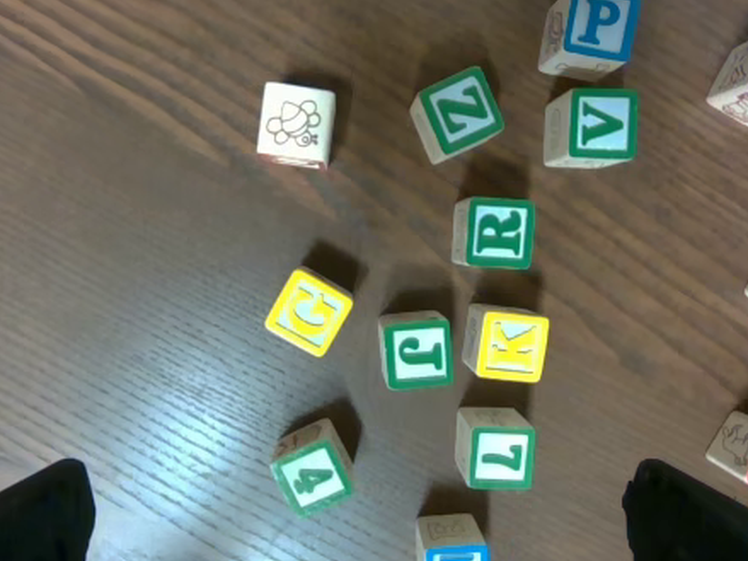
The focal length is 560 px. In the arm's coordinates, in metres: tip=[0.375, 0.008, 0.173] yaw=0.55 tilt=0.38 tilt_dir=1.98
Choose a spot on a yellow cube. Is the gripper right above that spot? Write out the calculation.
Yellow cube: at (310, 311)
Where the gripper would land: (333, 346)
Offset right in the picture ≈ -0.010 m
Offset up in the picture ≈ 0.016 m
Picture right, in the arm's axes = (cos(yaw), sin(yaw)) = (cos(0.55), sin(0.55)) = (0.853, 0.523)
Picture up, in the arm's axes = (-sin(yaw), cos(yaw)) = (-0.523, 0.853)
Move = offset right * picture right + offset up * picture up = -0.010 * (0.853, 0.523) + 0.016 * (-0.523, 0.853) = (-0.017, 0.008) m
Target = tip + move = (0.375, 0.008) + (-0.017, 0.008) = (0.358, 0.016) m
Distance to move = sqrt((-0.017)^2 + 0.008^2) = 0.019 m
Lined up (within 0.02 m)? 0.019 < 0.02, so yes
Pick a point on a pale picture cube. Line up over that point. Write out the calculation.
Pale picture cube: at (300, 108)
Where the gripper would land: (333, 346)
Offset right in the picture ≈ -0.015 m
Offset up in the picture ≈ 0.103 m
Picture right, in the arm's axes = (cos(yaw), sin(yaw)) = (cos(0.55), sin(0.55)) = (0.853, 0.523)
Picture up, in the arm's axes = (-sin(yaw), cos(yaw)) = (-0.523, 0.853)
Move = offset right * picture right + offset up * picture up = -0.015 * (0.853, 0.523) + 0.103 * (-0.523, 0.853) = (-0.067, 0.080) m
Target = tip + move = (0.375, 0.008) + (-0.067, 0.080) = (0.308, 0.088) m
Distance to move = sqrt((-0.067)^2 + 0.080^2) = 0.104 m
Lined up before the move (within 0.02 m)? 0.104 >= 0.02, so no
